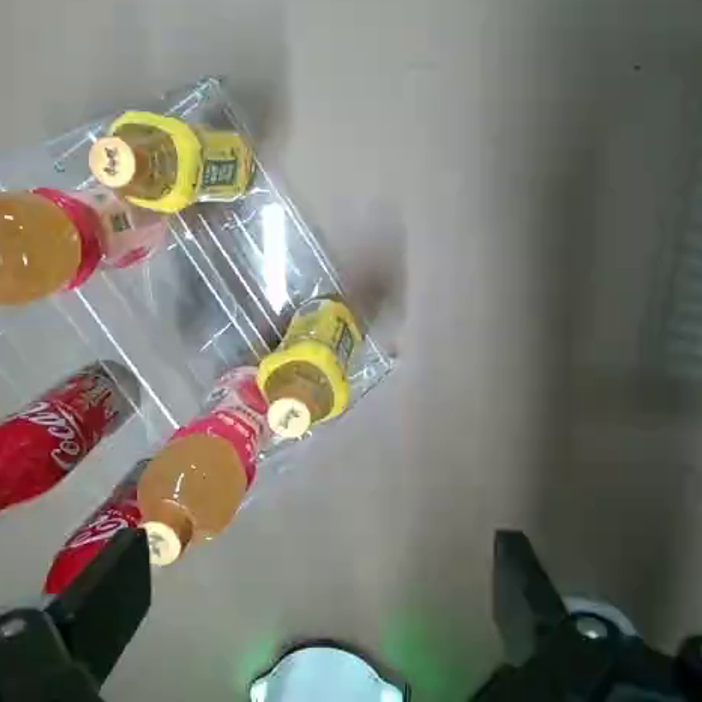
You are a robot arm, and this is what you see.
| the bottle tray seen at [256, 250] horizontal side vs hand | left |
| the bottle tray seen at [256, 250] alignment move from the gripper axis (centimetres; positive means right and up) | [-10, 9] |
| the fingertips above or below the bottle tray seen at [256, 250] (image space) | below |
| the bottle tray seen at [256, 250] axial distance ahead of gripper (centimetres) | 43 |
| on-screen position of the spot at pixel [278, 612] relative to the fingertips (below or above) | below |
